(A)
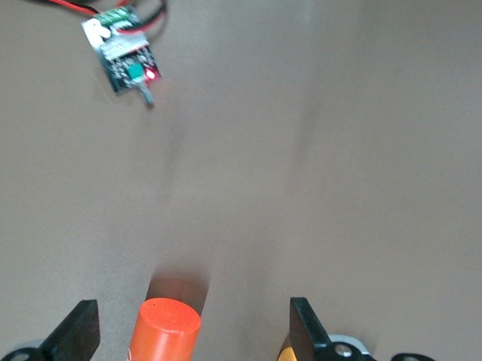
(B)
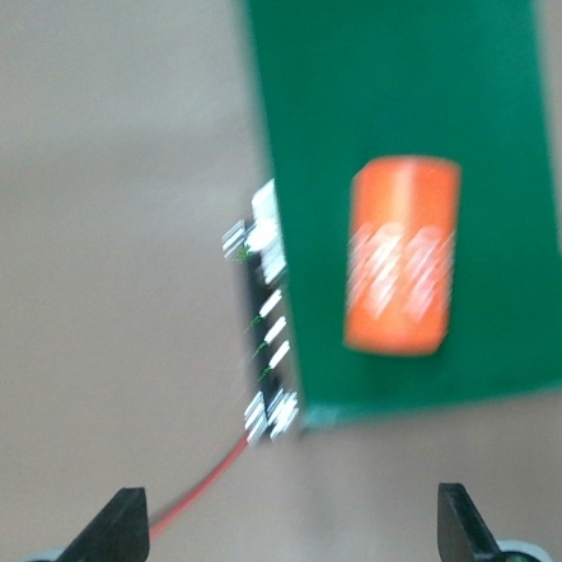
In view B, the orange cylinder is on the right.
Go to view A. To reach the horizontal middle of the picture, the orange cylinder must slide right.
